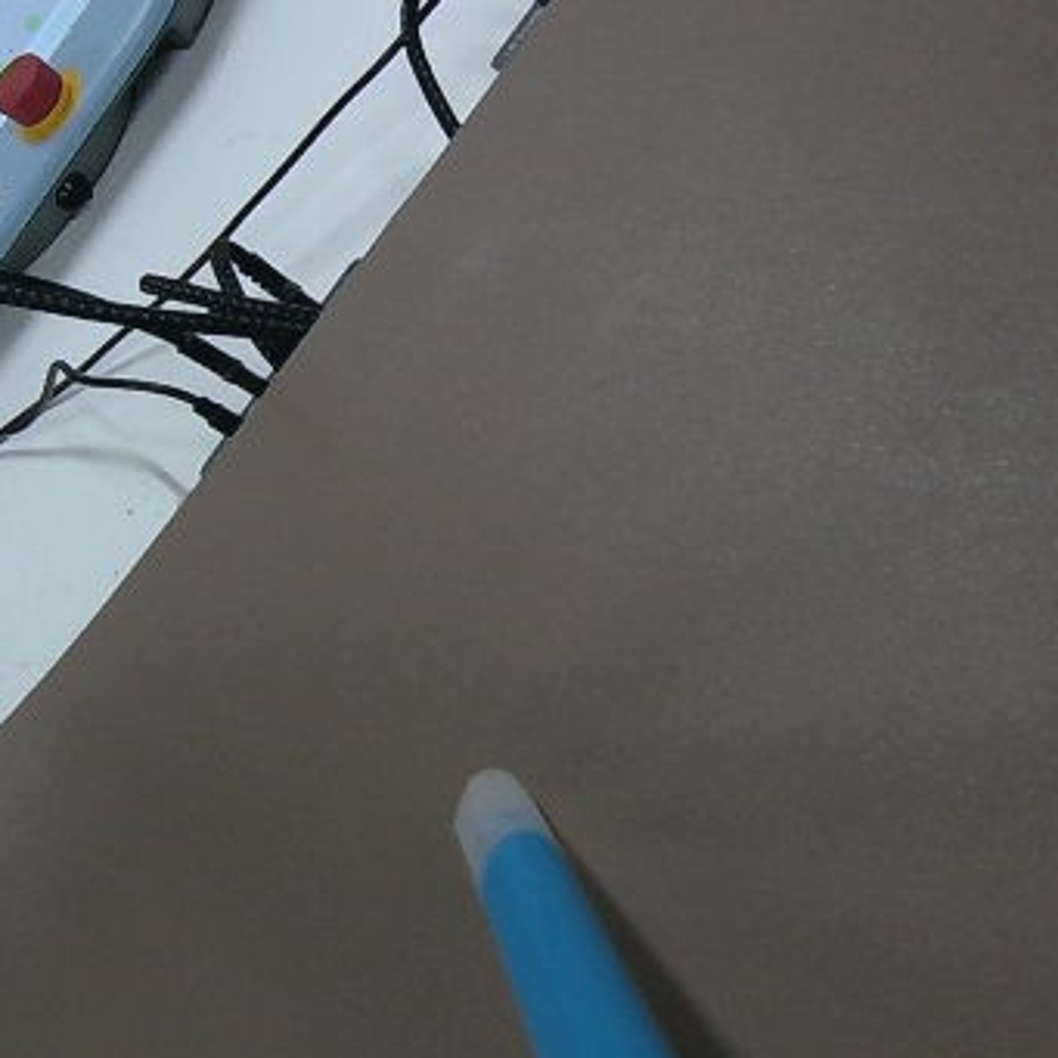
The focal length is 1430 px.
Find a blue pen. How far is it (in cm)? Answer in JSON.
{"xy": [587, 1025], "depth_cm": 18.9}
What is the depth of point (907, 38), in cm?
30.3
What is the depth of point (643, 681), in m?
0.269
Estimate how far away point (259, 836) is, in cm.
30.0
